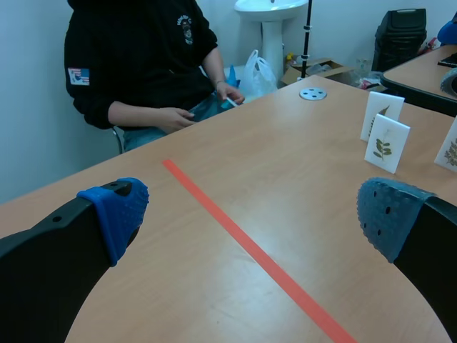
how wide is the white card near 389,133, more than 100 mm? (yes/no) No
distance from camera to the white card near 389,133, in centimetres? 48.6
